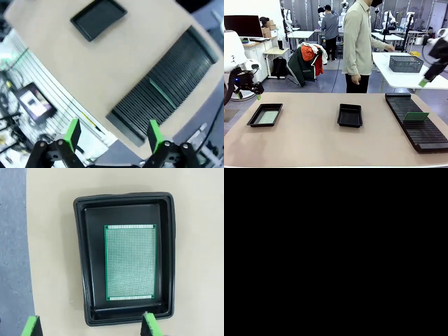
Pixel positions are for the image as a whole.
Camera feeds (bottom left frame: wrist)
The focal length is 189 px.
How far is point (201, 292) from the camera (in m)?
0.294
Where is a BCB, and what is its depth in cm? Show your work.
Position in the image: (130, 262)
Opposite edges: (130, 224), (131, 299)
Size in pixels = √((131 − 130)² + (299 − 224)²) = 75 px
True size ≈ 11.9 cm
Distance = focal length × true size / size in pixels = 189 × 11.9 / 75 = 30.0 cm
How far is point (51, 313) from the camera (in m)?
0.311
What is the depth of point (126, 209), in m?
0.266
